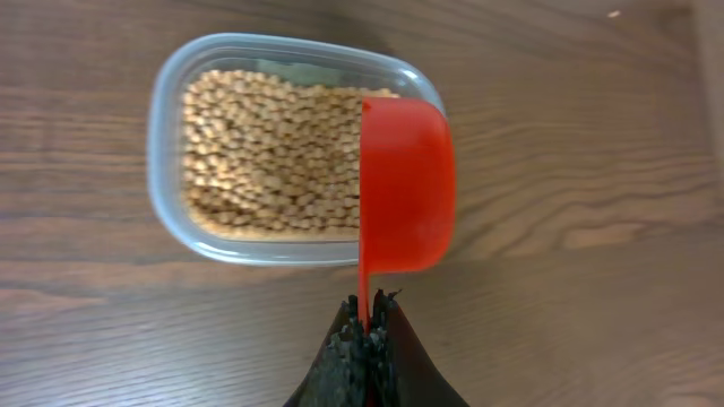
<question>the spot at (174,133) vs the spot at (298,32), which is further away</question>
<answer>spot at (298,32)</answer>
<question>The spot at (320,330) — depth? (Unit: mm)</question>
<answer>261</answer>
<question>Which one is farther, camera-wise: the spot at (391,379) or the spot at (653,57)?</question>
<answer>spot at (653,57)</answer>
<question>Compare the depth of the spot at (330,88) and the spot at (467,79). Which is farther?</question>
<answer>spot at (467,79)</answer>
